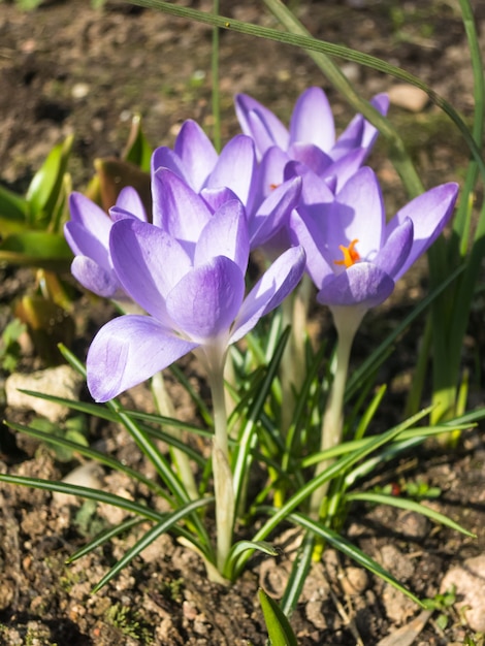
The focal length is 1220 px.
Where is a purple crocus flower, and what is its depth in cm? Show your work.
Location: (184, 297)
Endpoints: (87, 367), (299, 248)
Size in pixels = √((299 - 87)² + (367 - 248)²) = 243 px
True size ≈ 6.5 cm
Distance = focal length · true size / size in pixels = 1220 · 6.5 / 243 = 32.6 cm
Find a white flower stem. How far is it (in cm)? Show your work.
Location: (336, 396)
Endpoints: (316, 516), (351, 308)
Size in pixels = √((351 - 316)² + (516 - 308)²) = 211 px
True size ≈ 6.9 cm
Distance = focal length · true size / size in pixels = 1220 · 6.9 / 211 = 39.9 cm
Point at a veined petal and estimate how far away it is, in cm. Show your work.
Location: (130, 354)
Endpoints: (88, 377), (170, 333)
Size in pixels = √((170 - 88)² + (377 - 333)²) = 93 px
True size ≈ 2.4 cm
Distance = focal length · true size / size in pixels = 1220 · 2.4 / 93 = 31.5 cm
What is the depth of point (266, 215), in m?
0.356
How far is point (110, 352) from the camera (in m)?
0.318
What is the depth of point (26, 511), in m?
0.434
